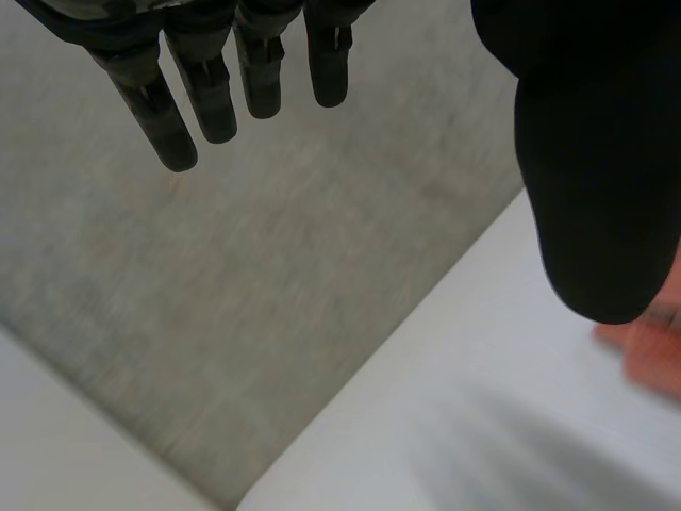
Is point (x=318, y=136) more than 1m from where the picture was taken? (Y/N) N
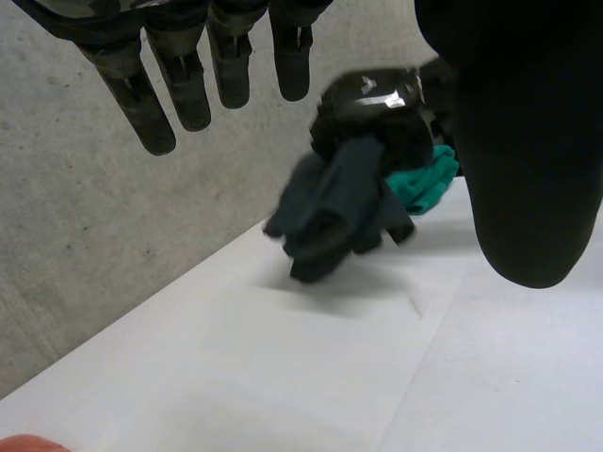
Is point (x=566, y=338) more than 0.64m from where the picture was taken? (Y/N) N
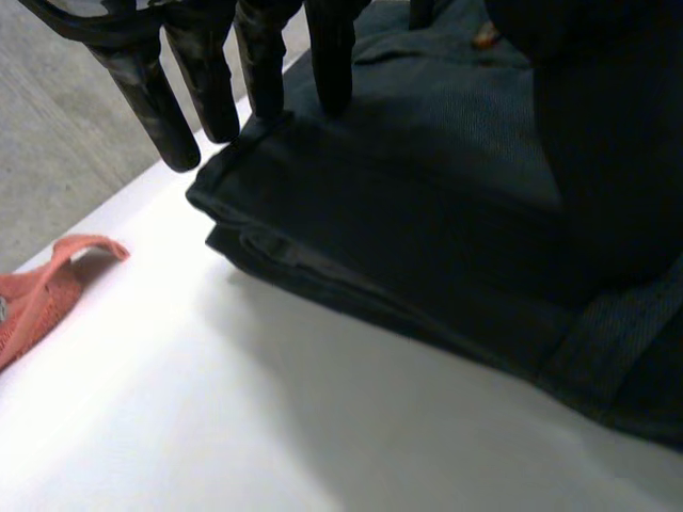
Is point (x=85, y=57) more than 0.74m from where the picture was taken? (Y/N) N
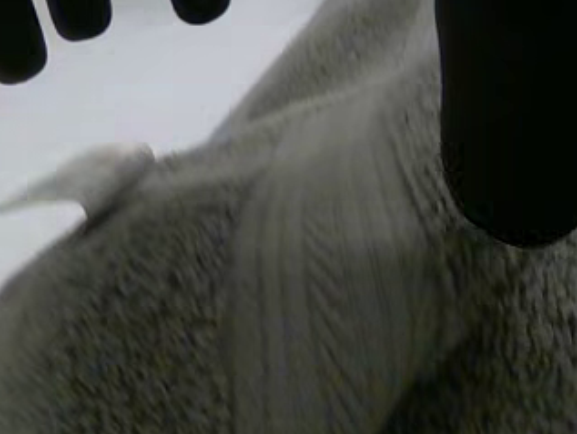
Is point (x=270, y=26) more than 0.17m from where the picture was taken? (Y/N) Y
